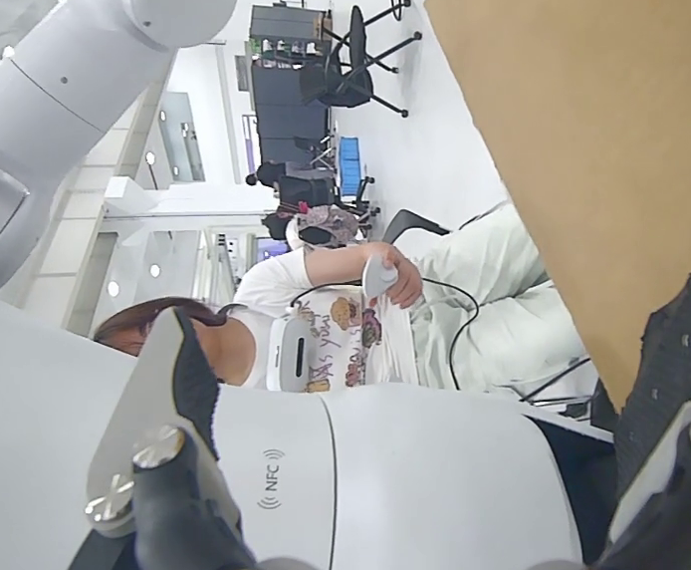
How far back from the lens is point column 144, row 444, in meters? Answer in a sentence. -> The depth of point column 144, row 444 is 0.087 m.
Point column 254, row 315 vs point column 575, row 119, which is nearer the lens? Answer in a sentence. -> Looking at point column 254, row 315 and point column 575, row 119, the camera sits closer to point column 575, row 119.
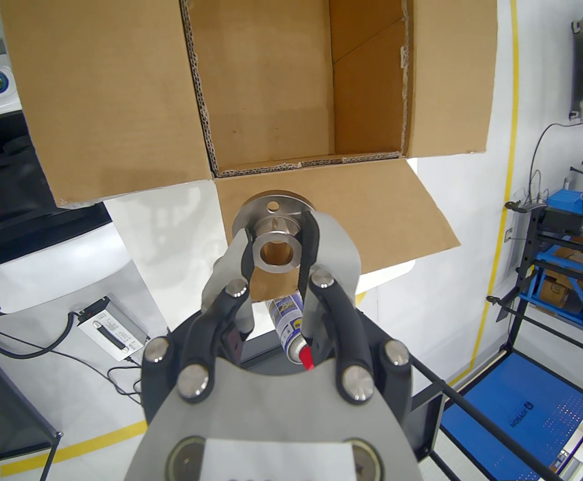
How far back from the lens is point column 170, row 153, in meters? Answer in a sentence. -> The depth of point column 170, row 153 is 0.181 m.
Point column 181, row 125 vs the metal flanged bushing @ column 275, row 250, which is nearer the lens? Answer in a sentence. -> Looking at point column 181, row 125 and the metal flanged bushing @ column 275, row 250, the camera sits closer to the metal flanged bushing @ column 275, row 250.
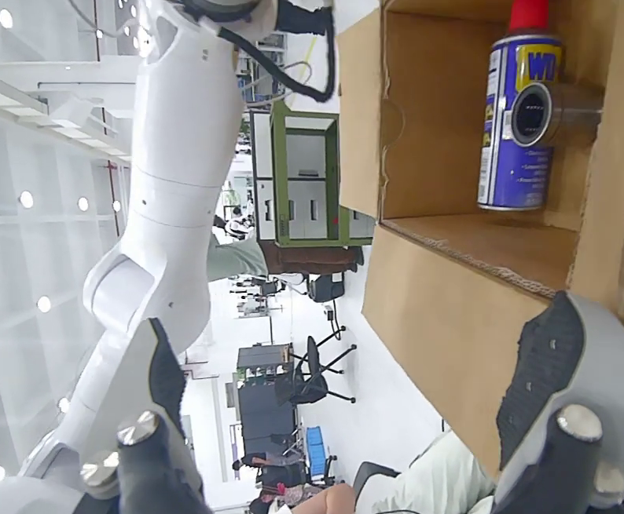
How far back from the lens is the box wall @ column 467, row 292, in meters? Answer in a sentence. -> The depth of the box wall @ column 467, row 292 is 0.263 m.
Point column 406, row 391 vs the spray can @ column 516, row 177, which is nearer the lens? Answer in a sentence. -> Looking at point column 406, row 391 and the spray can @ column 516, row 177, the camera sits closer to the spray can @ column 516, row 177.
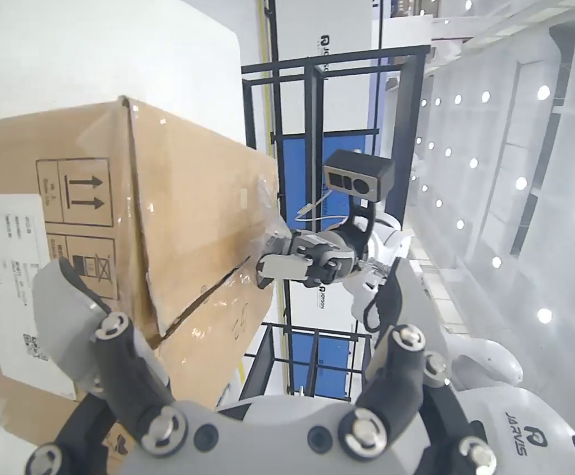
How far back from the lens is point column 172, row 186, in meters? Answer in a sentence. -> The depth of point column 172, row 186 is 0.154 m.
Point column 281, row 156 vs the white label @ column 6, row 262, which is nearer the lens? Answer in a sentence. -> Looking at point column 281, row 156 and the white label @ column 6, row 262, the camera sits closer to the white label @ column 6, row 262.
